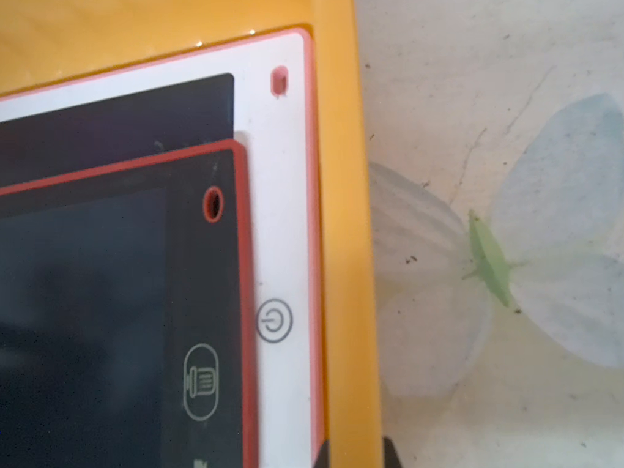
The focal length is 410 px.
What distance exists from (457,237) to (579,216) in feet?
0.131

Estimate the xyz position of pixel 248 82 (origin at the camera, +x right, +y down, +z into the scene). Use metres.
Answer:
(-0.022, -0.051, 0.151)

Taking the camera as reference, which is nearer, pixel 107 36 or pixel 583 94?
pixel 583 94

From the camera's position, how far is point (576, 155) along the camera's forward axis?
0.425ft

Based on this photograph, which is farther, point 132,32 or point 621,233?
point 132,32

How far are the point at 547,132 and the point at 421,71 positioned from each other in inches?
2.00

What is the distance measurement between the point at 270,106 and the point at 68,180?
0.079 m

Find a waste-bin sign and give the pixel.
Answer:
(201, 382)

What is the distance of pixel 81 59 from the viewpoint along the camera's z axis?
0.541 ft

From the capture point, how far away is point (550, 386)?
121 mm

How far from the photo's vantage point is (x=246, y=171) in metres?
0.149

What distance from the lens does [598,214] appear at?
12.4cm

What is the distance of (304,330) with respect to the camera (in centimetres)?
14.5

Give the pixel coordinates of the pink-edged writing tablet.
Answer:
(286, 218)

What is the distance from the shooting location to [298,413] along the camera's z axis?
0.142 meters

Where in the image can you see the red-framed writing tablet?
(206, 282)

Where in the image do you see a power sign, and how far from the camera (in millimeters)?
[274,320], 147 millimeters

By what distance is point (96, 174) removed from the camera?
16.0 cm

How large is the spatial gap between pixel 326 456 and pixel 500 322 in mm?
75

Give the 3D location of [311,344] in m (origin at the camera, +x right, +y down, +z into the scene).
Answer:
(0.001, 0.035, 0.144)
